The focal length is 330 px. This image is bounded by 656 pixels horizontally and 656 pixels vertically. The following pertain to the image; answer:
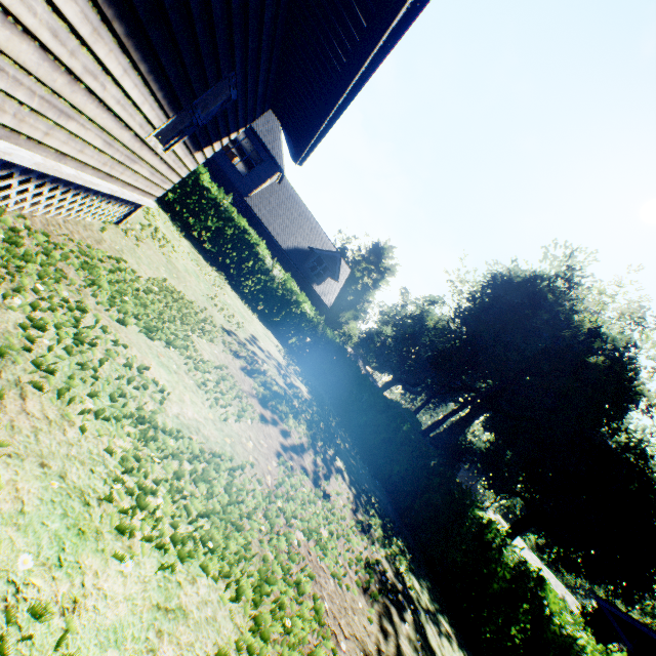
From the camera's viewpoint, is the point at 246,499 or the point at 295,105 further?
the point at 295,105

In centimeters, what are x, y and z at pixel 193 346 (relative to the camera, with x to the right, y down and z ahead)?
(-242, 34, 589)

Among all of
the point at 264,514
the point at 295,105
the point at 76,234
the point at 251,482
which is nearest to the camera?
the point at 264,514

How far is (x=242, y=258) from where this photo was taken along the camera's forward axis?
660 inches

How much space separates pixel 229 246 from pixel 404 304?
6155cm

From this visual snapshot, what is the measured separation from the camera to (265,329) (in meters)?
14.6

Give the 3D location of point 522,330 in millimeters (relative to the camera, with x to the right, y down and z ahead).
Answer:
(22392, 295, 37812)

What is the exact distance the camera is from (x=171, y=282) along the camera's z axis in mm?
7902

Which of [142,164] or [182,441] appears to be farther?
[142,164]

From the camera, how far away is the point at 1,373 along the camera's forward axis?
2369 mm

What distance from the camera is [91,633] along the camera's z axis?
181 cm

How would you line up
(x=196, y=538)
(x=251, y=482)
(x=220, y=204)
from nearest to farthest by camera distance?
(x=196, y=538)
(x=251, y=482)
(x=220, y=204)

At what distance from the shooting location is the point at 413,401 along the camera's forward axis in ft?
252

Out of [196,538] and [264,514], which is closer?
[196,538]

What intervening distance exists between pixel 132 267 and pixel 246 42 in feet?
13.9

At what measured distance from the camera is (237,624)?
260cm

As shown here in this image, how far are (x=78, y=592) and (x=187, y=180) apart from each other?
15.6 meters

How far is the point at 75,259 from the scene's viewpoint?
4.42 m

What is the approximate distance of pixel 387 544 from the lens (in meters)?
7.34

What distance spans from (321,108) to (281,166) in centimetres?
2083

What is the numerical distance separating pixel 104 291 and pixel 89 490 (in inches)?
111

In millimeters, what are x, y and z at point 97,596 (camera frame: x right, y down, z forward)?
(-1375, 1602, 1960)

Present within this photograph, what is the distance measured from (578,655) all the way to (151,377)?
32.1ft
